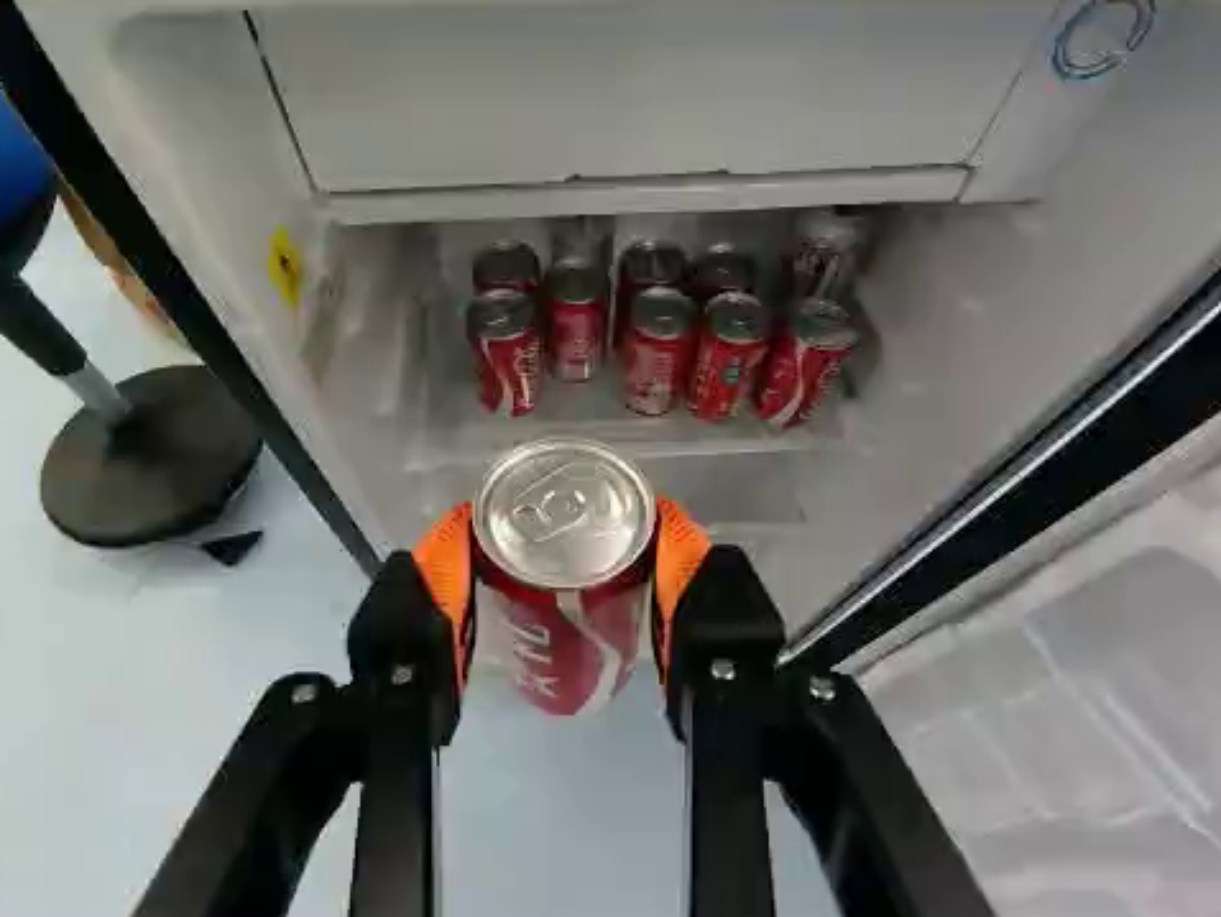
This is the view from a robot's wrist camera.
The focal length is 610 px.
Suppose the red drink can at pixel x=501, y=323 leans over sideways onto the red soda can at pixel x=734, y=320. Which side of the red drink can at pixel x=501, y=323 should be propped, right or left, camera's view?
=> right
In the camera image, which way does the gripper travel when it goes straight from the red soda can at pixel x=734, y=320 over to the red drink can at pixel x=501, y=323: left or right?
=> left
